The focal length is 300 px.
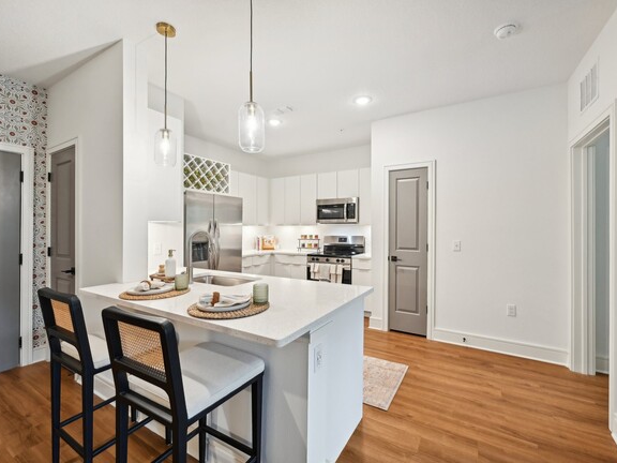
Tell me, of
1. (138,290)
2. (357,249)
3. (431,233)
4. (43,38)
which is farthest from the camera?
(357,249)

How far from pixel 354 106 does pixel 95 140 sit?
2.58m

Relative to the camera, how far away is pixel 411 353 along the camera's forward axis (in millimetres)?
3215

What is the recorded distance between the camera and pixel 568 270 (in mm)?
2897

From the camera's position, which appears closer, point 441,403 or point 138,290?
point 138,290

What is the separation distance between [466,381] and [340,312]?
1713 mm

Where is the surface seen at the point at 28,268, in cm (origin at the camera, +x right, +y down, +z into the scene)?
(-273, 36, 294)

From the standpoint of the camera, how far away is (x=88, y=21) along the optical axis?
207 centimetres

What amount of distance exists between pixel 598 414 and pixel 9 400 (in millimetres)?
4355

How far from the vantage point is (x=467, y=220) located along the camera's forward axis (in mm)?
3376

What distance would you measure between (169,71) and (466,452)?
11.8ft

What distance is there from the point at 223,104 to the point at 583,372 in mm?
4424

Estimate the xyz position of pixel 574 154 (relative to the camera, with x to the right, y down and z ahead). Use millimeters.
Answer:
(2427, -698, 2787)

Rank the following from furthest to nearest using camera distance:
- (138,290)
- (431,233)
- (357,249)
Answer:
1. (357,249)
2. (431,233)
3. (138,290)

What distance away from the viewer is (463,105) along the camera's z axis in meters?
3.38

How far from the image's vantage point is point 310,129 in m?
4.27

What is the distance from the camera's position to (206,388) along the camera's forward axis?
1.23 meters

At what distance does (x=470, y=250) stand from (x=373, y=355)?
5.13 feet

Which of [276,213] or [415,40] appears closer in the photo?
[415,40]

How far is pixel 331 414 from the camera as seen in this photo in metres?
1.65

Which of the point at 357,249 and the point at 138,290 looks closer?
the point at 138,290

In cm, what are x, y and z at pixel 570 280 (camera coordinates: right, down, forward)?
(245, 46, 286)

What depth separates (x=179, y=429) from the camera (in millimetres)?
1088
